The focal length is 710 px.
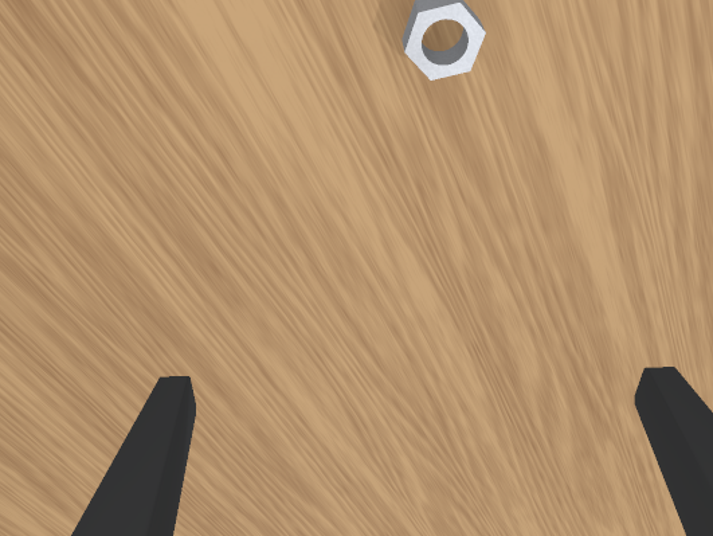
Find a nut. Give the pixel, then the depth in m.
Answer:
(453, 55), 0.198 m

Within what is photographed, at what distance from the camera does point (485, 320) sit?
0.268 meters

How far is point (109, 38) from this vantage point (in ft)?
0.651

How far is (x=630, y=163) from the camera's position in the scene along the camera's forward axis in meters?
0.227

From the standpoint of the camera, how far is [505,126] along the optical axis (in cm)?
21.8

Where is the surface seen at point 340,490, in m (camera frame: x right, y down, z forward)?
(-0.008, 0.106, 0.334)

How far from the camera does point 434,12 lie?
0.609 feet

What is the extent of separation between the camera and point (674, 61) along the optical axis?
0.675ft

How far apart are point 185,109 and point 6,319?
0.374 feet

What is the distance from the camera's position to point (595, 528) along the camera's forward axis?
1.180 feet

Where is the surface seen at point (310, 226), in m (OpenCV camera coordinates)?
(-0.015, -0.014, 0.239)

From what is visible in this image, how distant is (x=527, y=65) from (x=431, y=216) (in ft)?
0.191

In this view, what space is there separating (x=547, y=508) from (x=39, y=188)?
27.1 centimetres

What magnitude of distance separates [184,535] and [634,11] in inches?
12.05

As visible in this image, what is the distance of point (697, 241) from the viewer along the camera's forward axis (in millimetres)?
247
